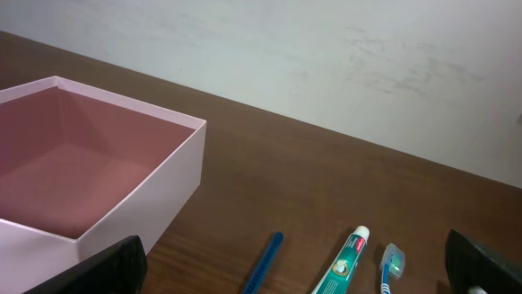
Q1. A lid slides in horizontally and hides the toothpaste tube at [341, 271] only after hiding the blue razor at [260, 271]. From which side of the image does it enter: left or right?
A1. Left.

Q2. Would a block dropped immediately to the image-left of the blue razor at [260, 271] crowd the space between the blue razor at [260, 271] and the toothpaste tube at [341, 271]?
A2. No.

